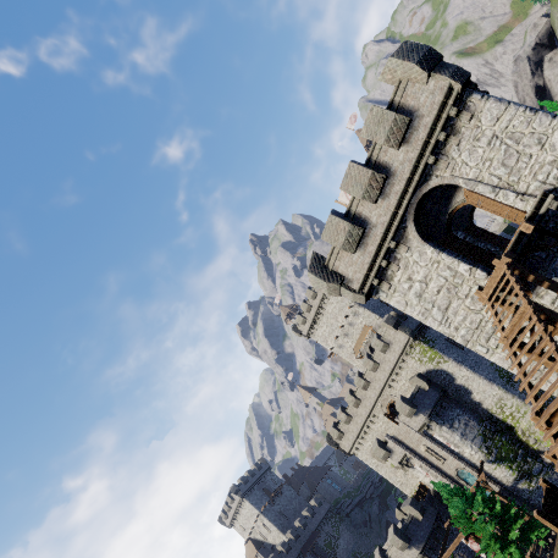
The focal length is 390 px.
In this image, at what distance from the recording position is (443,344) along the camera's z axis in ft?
151

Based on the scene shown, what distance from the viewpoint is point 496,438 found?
1598 inches

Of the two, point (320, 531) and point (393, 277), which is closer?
point (393, 277)

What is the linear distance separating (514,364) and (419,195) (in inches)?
333

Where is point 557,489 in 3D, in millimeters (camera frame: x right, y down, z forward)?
(6810, 5075, 9157)

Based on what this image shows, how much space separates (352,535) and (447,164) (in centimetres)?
8231

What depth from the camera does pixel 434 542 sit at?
42017 mm

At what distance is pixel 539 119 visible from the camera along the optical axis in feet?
45.9

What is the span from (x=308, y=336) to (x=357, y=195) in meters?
50.8

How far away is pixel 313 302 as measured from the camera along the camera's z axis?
212ft

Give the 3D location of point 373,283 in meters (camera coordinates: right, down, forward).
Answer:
(4.66, 0.20, 18.56)

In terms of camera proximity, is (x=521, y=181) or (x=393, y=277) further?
(x=393, y=277)

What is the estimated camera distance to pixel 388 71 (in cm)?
1615

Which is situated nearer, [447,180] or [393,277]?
[447,180]

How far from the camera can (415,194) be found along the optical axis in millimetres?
16941

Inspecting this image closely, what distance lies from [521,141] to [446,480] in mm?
40259

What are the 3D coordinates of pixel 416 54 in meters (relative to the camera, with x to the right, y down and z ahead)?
(5.73, -9.19, 15.40)

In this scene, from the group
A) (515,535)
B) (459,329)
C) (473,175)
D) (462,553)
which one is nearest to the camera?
(473,175)

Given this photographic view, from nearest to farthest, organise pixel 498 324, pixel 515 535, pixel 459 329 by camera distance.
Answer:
pixel 498 324 → pixel 459 329 → pixel 515 535

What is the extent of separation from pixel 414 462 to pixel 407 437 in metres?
3.00

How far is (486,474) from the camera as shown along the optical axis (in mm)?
40318

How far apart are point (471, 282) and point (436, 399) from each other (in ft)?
103

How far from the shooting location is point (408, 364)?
46541mm
